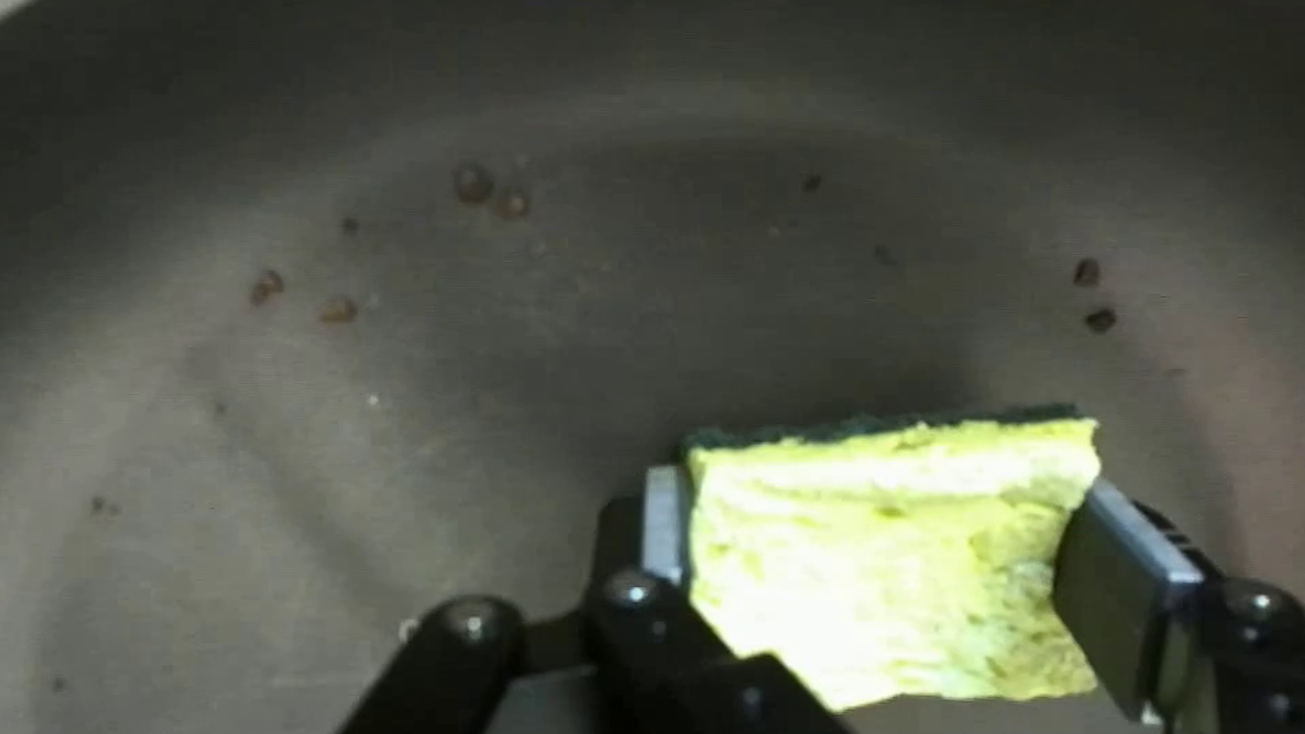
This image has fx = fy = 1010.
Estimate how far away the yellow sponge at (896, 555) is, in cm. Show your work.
True size: about 4.4 cm
Endpoints: (890, 423), (903, 696)
Apparent size = sqrt((903 - 890)^2 + (696 - 423)^2) = 273 px
Depth = focal length * true size / apparent size = 1010 * 4.4 / 273 = 16.3 cm
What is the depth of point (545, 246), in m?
0.154
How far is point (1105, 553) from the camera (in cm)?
14.6
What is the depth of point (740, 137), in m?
0.151
